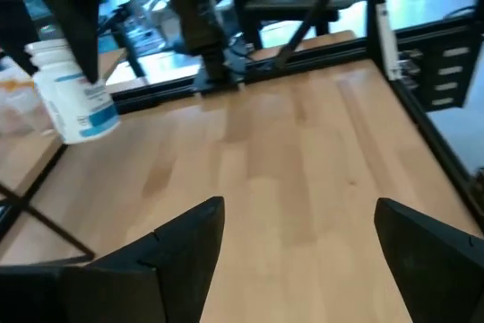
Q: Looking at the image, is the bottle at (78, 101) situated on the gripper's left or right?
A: Left!
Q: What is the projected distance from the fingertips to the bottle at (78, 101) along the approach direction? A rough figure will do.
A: About 0.15 meters, forward only.
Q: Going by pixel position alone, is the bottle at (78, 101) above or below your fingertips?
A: The bottle at (78, 101) appears above the fingertips in the camera image.
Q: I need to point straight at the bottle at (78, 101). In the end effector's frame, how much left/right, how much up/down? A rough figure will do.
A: Go 0.17 meters left and 0.02 meters up.
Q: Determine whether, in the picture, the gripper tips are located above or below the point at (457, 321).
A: The gripper tips appear above the point at (457, 321) in the picture.
